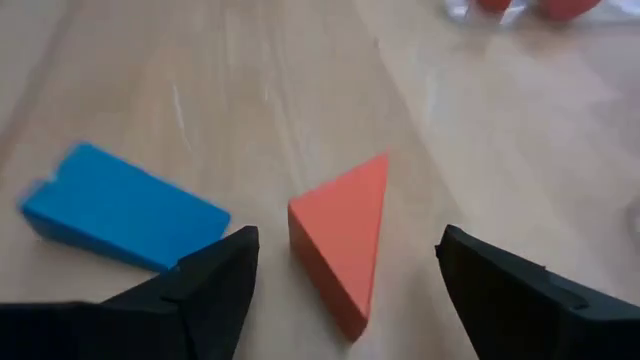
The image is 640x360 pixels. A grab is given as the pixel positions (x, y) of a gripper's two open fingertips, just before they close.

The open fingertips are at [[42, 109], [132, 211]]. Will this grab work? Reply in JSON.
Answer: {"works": false, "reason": "finger_hits_object"}

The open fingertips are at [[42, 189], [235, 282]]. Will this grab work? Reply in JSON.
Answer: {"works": true}

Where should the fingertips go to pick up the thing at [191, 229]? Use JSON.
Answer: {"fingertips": [[86, 288], [177, 171]]}

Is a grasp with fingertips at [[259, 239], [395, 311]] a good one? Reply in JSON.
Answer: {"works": true}

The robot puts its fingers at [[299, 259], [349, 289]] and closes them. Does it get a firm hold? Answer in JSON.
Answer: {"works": false, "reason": "too_narrow"}

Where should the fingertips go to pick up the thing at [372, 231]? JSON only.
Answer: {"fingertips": [[258, 229], [400, 260]]}

